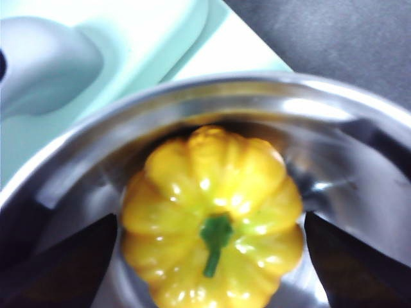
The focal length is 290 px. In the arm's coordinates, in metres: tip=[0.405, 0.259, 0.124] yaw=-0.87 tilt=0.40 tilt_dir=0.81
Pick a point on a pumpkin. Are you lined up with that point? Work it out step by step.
Pumpkin: pixel (215, 251)
Going straight down, the gripper lands at: (213, 222)
Gap right in the picture ≈ 0.002 m
Gap up in the picture ≈ -0.006 m
Picture right, in the arm's axes = (cos(yaw), sin(yaw)) = (cos(-0.87), sin(-0.87)) = (0.645, -0.764)
Picture up, in the arm's axes = (-sin(yaw), cos(yaw)) = (0.764, 0.645)
Move = gap right * picture right + gap up * picture up = 0.002 * (0.645, -0.764) + (-0.006) * (0.764, 0.645) = (-0.003, -0.005) m
New position = tip + move = (0.405, 0.259) + (-0.003, -0.005) = (0.402, 0.254) m
Distance to move = sqrt((-0.003)^2 + (-0.005)^2) = 0.006 m
Lined up (within 0.02 m)? 0.006 < 0.02, so yes
